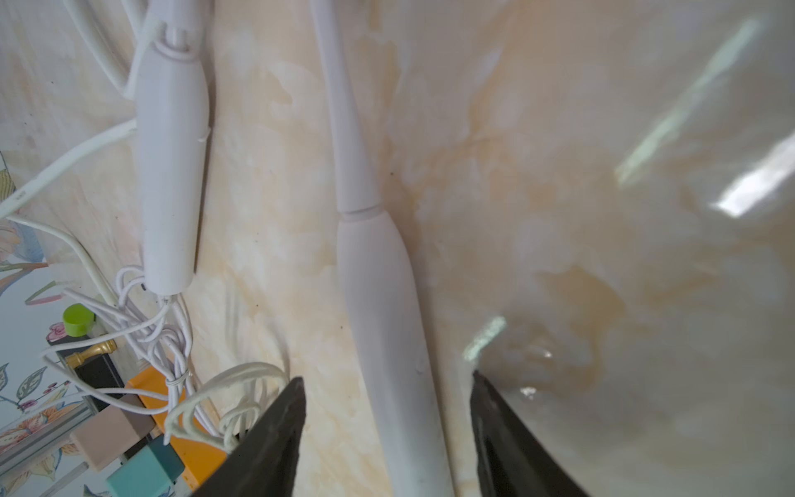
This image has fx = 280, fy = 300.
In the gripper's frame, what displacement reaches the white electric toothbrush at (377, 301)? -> 0.4 centimetres left / 3.4 centimetres up / 0.6 centimetres forward
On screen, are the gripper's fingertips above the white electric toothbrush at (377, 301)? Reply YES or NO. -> NO
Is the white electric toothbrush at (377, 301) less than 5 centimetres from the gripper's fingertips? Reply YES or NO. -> YES
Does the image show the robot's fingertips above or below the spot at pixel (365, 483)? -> above
